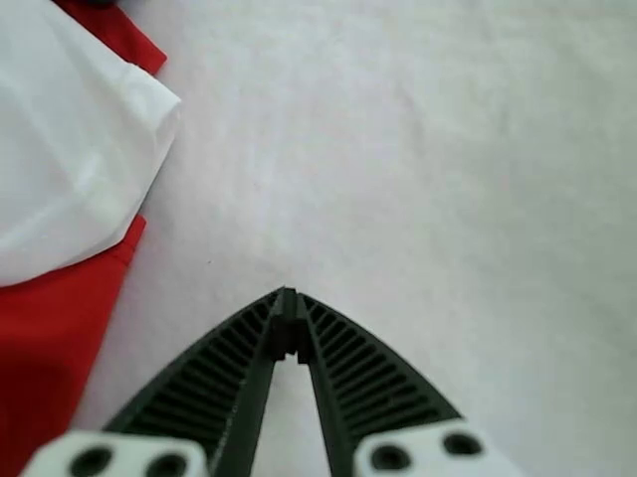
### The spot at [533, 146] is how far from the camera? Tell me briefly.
Seen from the camera, the spot at [533, 146] lies at a depth of 13.8 centimeters.

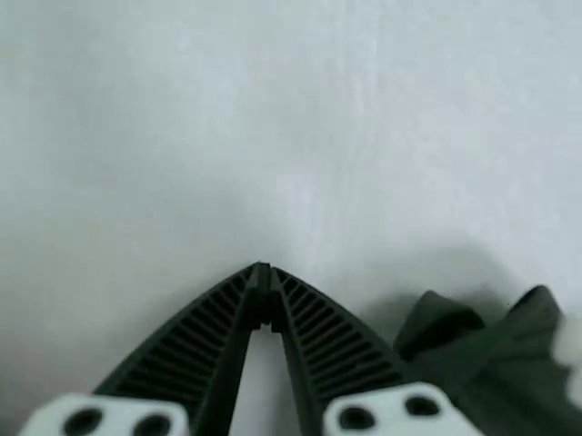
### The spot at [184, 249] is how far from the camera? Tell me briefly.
Seen from the camera, the spot at [184, 249] lies at a depth of 12.8 centimeters.

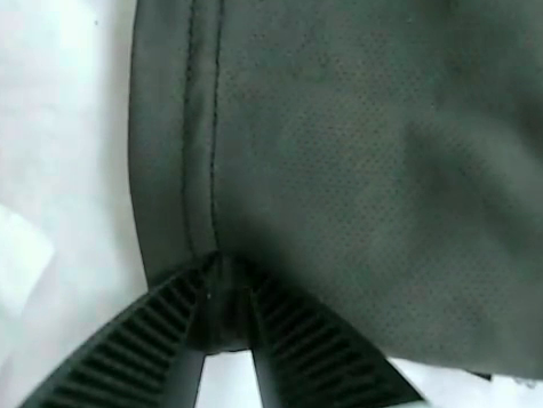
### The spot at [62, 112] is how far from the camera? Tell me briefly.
Seen from the camera, the spot at [62, 112] lies at a depth of 12.8 centimeters.

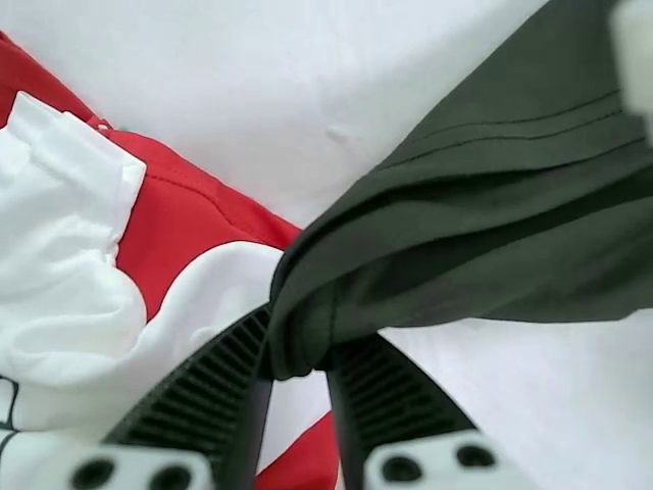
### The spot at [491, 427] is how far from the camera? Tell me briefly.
Seen from the camera, the spot at [491, 427] lies at a depth of 21.0 centimeters.

